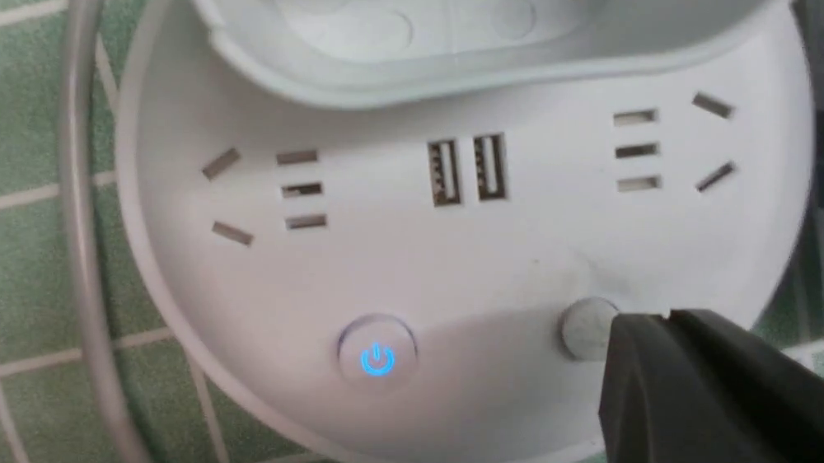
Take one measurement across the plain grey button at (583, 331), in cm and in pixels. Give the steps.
True size ≈ 1.3 cm
Edge pixels: (575, 359), (595, 297)
Size in pixels = sqrt((595 - 575)^2 + (359 - 297)^2) = 65 px
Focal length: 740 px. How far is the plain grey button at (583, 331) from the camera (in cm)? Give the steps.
Depth = focal length * true size / size in pixels = 740 * 1.3 / 65 = 14.8 cm
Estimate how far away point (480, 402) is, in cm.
15.2
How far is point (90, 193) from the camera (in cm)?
16.9
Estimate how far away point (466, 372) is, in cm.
15.0
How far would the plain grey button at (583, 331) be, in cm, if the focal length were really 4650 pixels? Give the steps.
Depth = focal length * true size / size in pixels = 4650 * 1.3 / 65 = 93.0 cm
